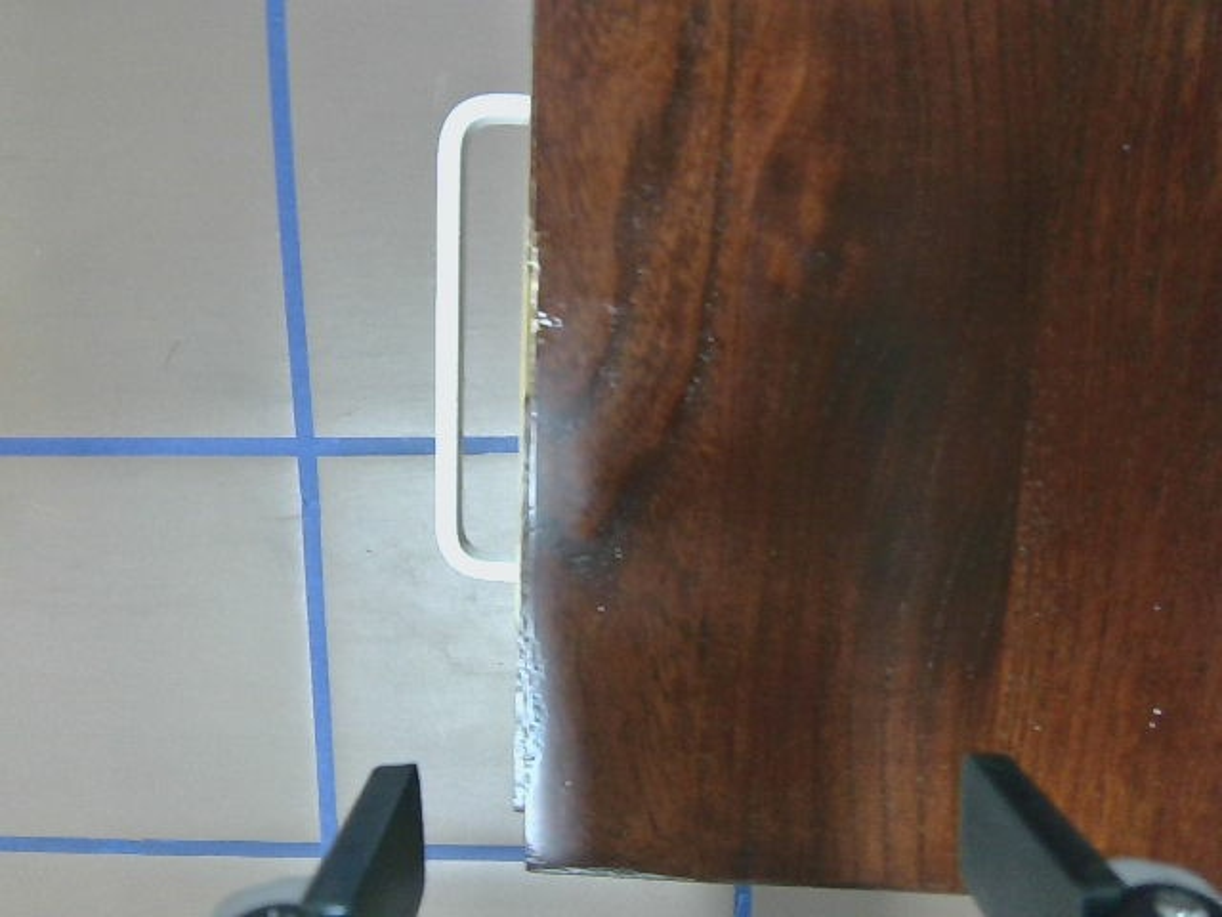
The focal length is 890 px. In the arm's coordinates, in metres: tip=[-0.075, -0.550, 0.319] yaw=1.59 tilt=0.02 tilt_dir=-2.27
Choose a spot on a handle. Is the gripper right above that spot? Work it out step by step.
Handle: at (499, 106)
Spot straight below the gripper: (666, 613)
Gap right in the image ≈ -0.051 m
Gap up in the image ≈ 0.162 m
Image right, in the arm's axes = (cos(yaw), sin(yaw)) = (cos(1.59), sin(1.59)) = (-0.019, 1.000)
Image up, in the arm's axes = (-sin(yaw), cos(yaw)) = (-1.000, -0.019)
Move = gap right × image right + gap up × image up = -0.051 × (-0.019, 1.000) + 0.162 × (-1.000, -0.019) = (-0.161, -0.054) m
Target = tip + move = (-0.075, -0.550) + (-0.161, -0.054) = (-0.236, -0.604) m
Distance to move = √((-0.161)² + (-0.054)²) = 0.170 m
Lined up (within 0.02 m)? 0.170 ≥ 0.02, so no
